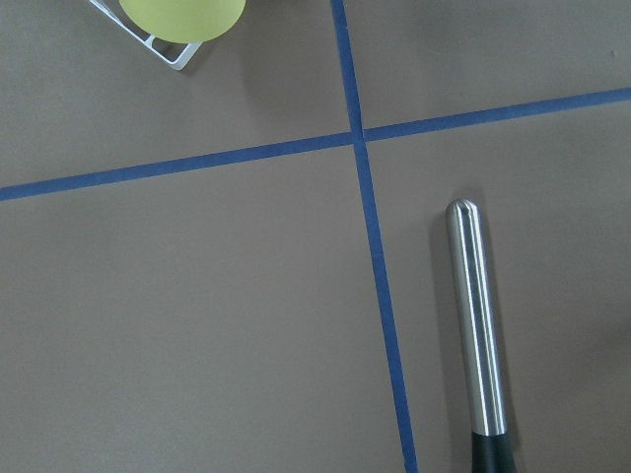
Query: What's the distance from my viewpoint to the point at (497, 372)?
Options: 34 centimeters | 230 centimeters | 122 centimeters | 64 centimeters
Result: 34 centimeters
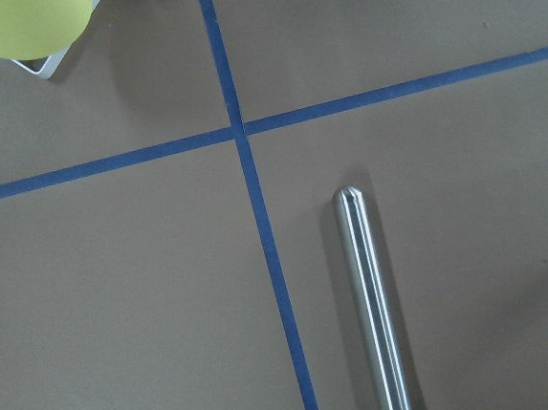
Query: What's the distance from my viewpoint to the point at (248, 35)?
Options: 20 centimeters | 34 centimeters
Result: 34 centimeters
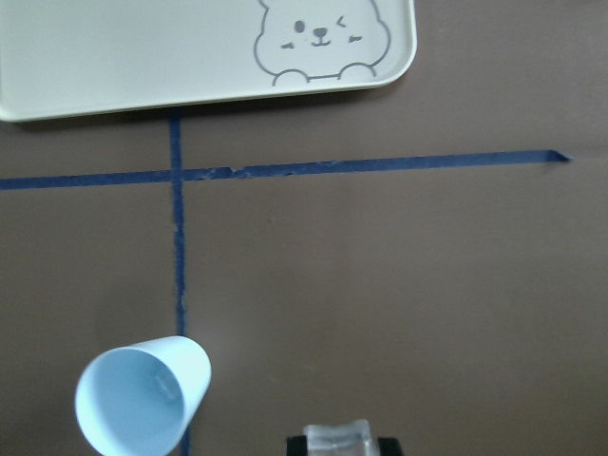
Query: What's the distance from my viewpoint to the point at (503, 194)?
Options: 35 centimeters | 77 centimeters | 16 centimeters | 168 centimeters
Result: 35 centimeters
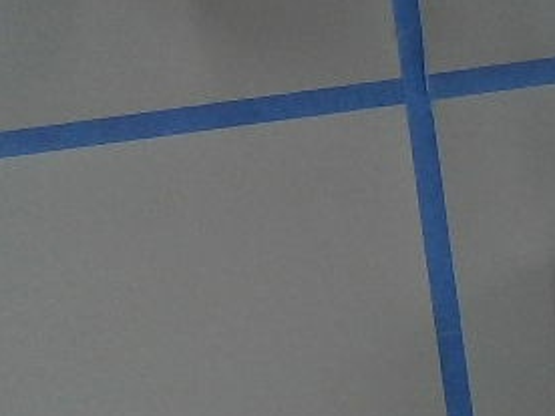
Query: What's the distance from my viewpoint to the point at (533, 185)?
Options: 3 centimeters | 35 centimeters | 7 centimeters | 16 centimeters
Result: 35 centimeters
